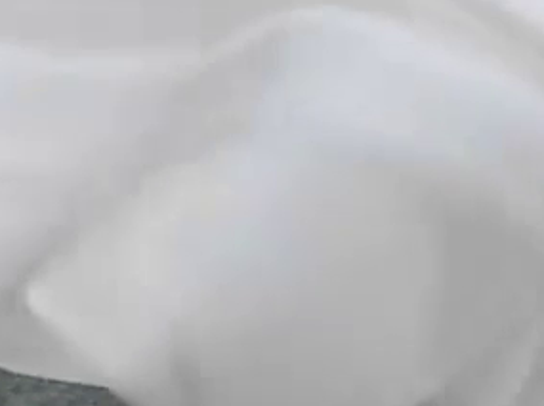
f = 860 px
Distance of pixel 506,65 from the lens?
[1] 0.06 meters
[2] 0.10 meters

[2] 0.10 meters

how far away is pixel 480,0 from pixel 0,241
[1] 0.05 meters
[2] 0.07 meters

[2] 0.07 meters

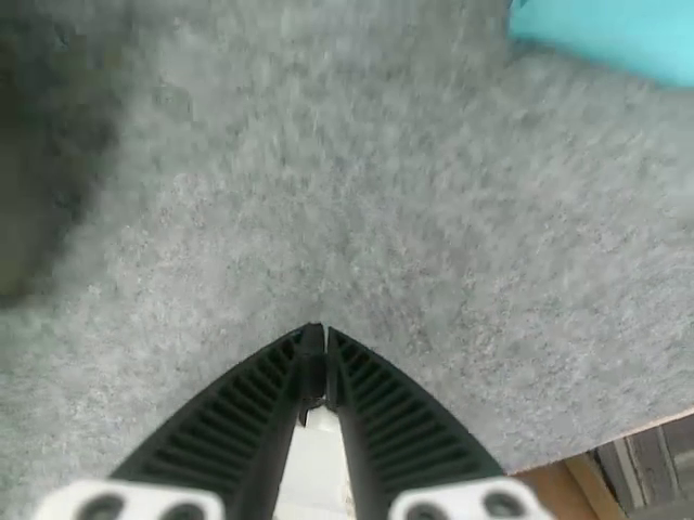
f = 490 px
Distance of the teal shirt seen at 618,34 from the lens?
[1] 0.34 meters
[2] 0.18 meters

[2] 0.18 meters

how far away is pixel 337,49 from the teal shirt seen at 618,34
[1] 0.11 meters
[2] 0.30 meters
[3] 0.52 meters
[4] 0.18 meters

[1] 0.11 meters

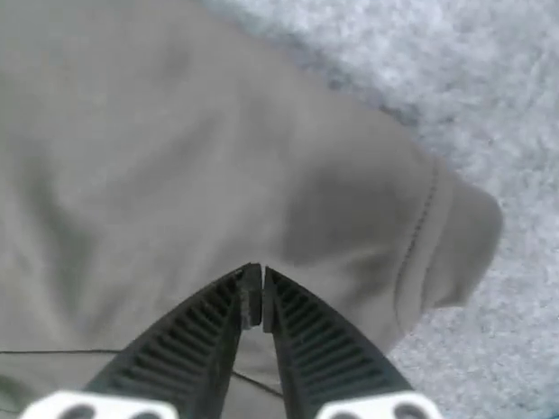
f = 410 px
Distance of pixel 32,64 from the lens?
[1] 0.27 meters
[2] 0.13 meters
[3] 0.07 meters

[2] 0.13 meters

how far away is pixel 389,234 from the olive shirt seen at 170,157
[1] 0.25 meters
[2] 0.14 meters
[3] 0.08 meters

[3] 0.08 meters

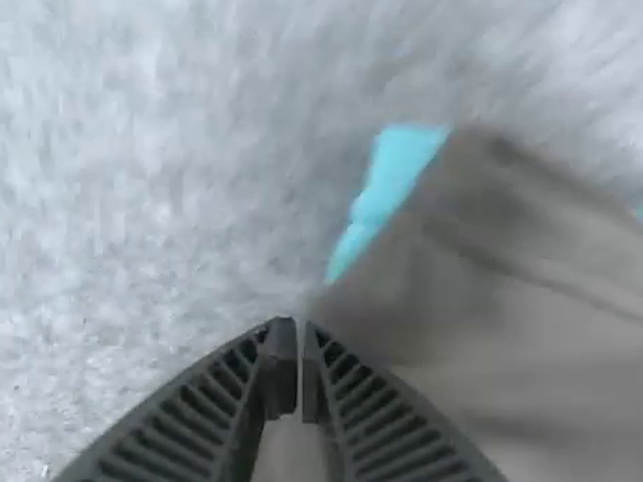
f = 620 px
Distance of the grey-brown shirt seen at 546,304 from the lens?
[1] 0.28 meters
[2] 0.17 meters

[2] 0.17 meters

how far away is the grey-brown shirt seen at 546,304 from the turquoise shirt seen at 389,188
[1] 0.30 meters
[2] 0.09 meters
[3] 0.17 meters
[4] 0.05 meters

[4] 0.05 meters

